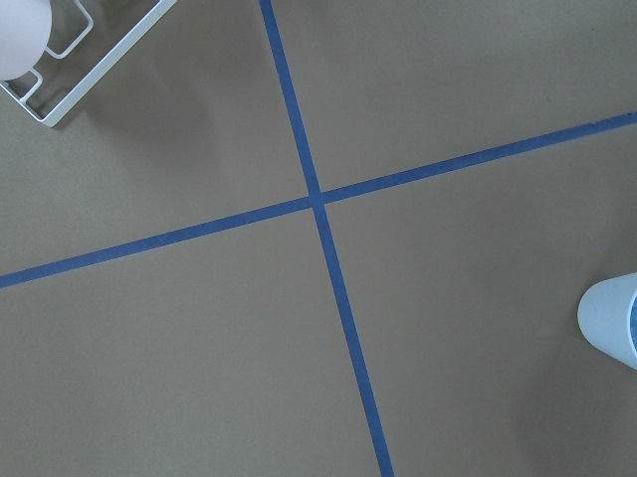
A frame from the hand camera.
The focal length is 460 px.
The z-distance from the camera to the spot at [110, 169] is 391 millimetres.
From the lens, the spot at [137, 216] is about 387 millimetres away.
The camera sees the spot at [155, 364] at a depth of 378 millimetres.
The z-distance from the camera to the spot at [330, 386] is 370 millimetres.
